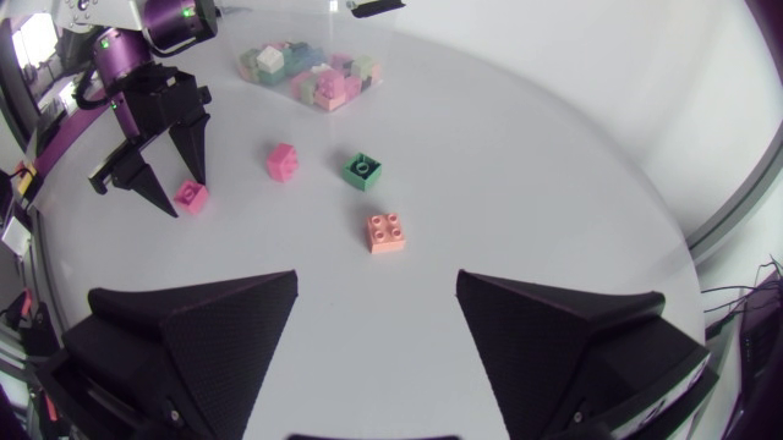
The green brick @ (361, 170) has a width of 4 cm.
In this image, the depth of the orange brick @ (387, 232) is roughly 26 cm.
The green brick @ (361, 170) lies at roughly 31 cm from the camera.
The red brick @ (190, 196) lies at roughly 26 cm from the camera.
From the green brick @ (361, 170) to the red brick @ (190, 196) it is 20 cm.
